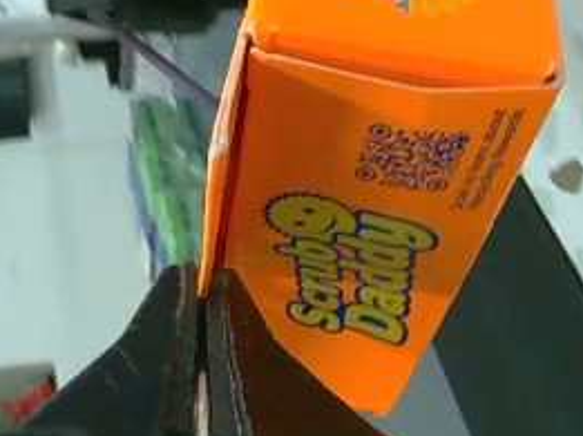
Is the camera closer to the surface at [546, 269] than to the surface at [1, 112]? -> Yes
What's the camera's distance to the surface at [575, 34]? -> 0.306 metres
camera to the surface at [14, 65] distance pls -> 3.208 metres
